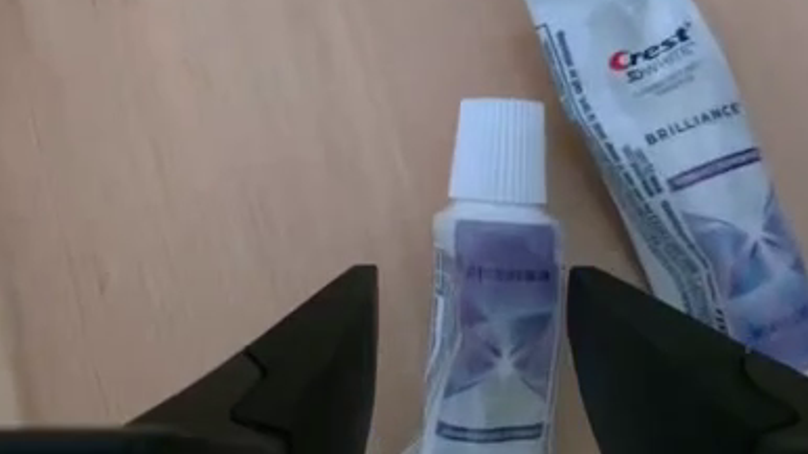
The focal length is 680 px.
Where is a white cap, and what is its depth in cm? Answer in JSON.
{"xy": [501, 124], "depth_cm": 11.4}
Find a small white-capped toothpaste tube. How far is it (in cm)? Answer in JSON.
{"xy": [641, 72], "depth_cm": 12.0}
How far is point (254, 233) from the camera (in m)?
0.136
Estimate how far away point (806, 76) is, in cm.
13.4
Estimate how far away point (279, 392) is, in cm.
6.6
